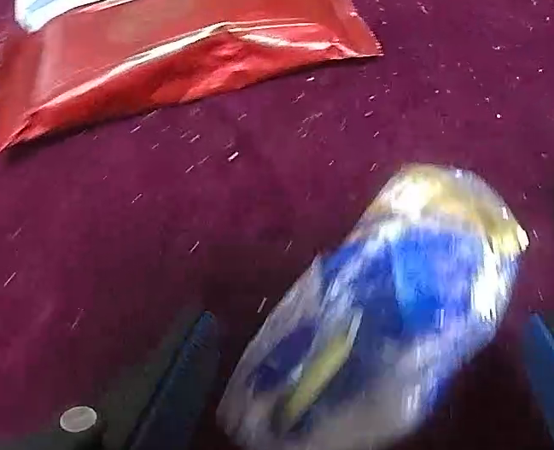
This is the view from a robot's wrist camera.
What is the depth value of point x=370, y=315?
0.120 m

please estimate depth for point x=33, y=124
0.194 m

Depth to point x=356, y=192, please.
0.176 m

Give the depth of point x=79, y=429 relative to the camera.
0.078 m

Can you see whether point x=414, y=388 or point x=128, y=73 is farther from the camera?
Point x=128, y=73

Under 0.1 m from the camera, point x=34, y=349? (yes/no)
No

